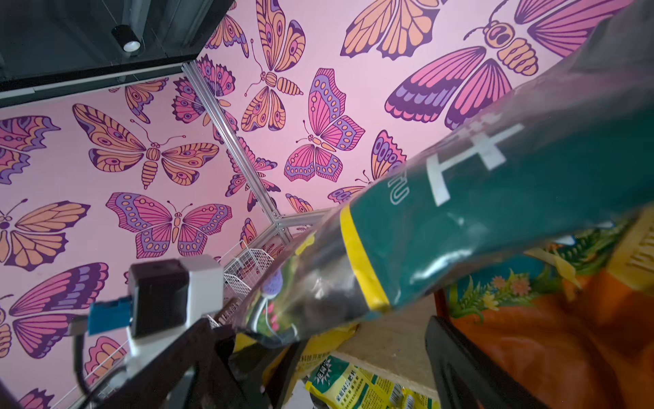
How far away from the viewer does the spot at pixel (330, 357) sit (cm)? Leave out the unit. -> 35.3
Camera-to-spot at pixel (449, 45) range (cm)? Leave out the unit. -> 36.8
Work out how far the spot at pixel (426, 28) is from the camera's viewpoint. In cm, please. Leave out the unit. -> 37.4
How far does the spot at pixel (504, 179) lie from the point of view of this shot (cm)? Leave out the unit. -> 7.5
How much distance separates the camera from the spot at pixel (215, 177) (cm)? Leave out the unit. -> 74.3
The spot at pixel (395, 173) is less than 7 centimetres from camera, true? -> no
